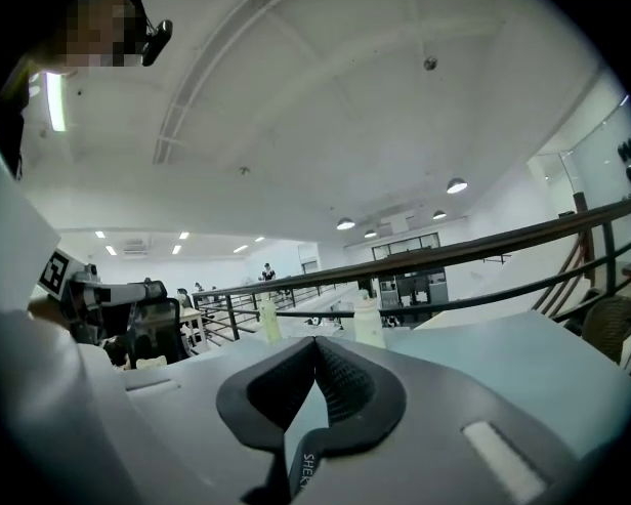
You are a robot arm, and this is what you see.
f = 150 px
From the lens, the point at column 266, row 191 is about 3.96 m away.
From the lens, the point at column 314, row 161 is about 3.48 m away.
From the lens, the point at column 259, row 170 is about 3.39 m away.
